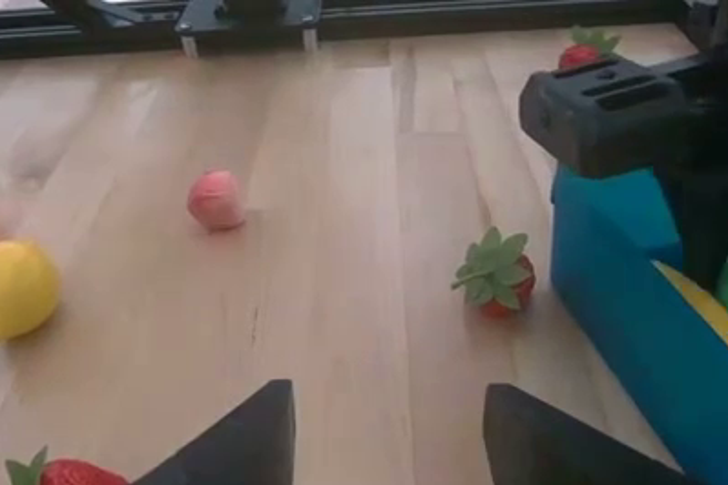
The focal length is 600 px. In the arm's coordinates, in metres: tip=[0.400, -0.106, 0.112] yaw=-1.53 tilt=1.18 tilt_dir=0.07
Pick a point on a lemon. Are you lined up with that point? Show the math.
Lemon: pixel (10, 288)
Going straight down, the gripper lands: below the image
Error right in the image ≈ -0.168 m
Error up in the image ≈ 0.148 m
Image right, in the arm's axes = (cos(yaw), sin(yaw)) = (cos(-1.53), sin(-1.53)) = (0.041, -0.999)
Image up, in the arm's axes = (-sin(yaw), cos(yaw)) = (0.999, 0.041)
Move = error right × image right + error up × image up = -0.168 × (0.041, -0.999) + 0.148 × (0.999, 0.041) = (0.141, 0.174) m
Target = tip + move = (0.400, -0.106) + (0.141, 0.174) = (0.541, 0.068) m
Length of the move = √(0.141² + 0.174²) = 0.224 m
Lined up (within 0.02 m)? 0.224 ≥ 0.02, so no
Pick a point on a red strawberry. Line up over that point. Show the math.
Red strawberry: pixel (597, 42)
Going straight down, the gripper lands: below the image
Error right in the image ≈ 0.175 m
Error up in the image ≈ 0.381 m
Image right, in the arm's axes = (cos(yaw), sin(yaw)) = (cos(-1.53), sin(-1.53)) = (0.041, -0.999)
Image up, in the arm's axes = (-sin(yaw), cos(yaw)) = (0.999, 0.041)
Move = error right × image right + error up × image up = 0.175 × (0.041, -0.999) + 0.381 × (0.999, 0.041) = (0.388, -0.159) m
Target = tip + move = (0.400, -0.106) + (0.388, -0.159) = (0.788, -0.265) m
Length of the move = √(0.388² + (-0.159)²) = 0.419 m
Lined up before the move (within 0.02 m)? 0.419 ≥ 0.02, so no
